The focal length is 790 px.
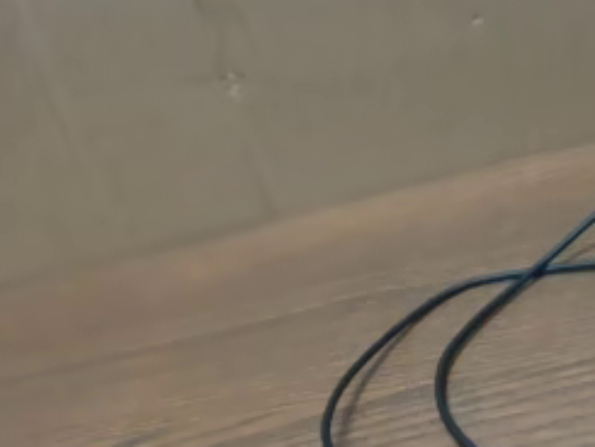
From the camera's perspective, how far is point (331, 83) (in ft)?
1.996

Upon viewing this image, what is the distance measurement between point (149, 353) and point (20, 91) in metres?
0.263

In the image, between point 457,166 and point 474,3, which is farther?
point 457,166

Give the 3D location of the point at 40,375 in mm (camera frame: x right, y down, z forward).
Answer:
(-179, 106, 554)

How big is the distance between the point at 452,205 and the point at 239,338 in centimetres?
18.7

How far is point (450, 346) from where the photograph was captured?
16.41 inches

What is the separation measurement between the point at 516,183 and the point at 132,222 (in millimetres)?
324

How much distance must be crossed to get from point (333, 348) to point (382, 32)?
251mm

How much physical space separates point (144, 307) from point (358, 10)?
0.271m

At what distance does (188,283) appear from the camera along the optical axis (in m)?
0.604

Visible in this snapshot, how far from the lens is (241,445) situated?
0.411 metres

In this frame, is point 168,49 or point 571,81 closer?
point 571,81

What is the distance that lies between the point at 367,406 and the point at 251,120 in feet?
0.971

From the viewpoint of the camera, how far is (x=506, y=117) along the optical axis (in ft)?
1.965

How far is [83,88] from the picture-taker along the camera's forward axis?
642 millimetres

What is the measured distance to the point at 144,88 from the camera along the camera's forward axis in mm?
634

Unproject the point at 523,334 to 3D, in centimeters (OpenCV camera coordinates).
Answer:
(12.0, 5.9, 41.4)

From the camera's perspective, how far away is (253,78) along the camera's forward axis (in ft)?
2.021

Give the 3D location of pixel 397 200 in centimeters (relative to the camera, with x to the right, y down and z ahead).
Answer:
(7.8, -1.8, 61.5)

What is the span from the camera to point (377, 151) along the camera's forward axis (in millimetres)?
626

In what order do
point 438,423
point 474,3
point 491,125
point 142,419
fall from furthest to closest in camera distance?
point 491,125 > point 474,3 > point 142,419 > point 438,423

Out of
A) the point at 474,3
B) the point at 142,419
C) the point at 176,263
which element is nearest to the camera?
the point at 142,419
